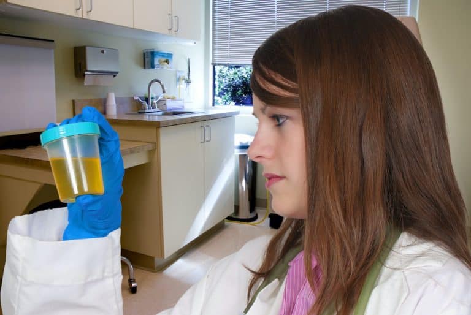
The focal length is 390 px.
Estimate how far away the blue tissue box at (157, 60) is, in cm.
307.4
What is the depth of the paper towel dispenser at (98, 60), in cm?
245.3
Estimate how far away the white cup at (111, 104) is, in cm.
268.6
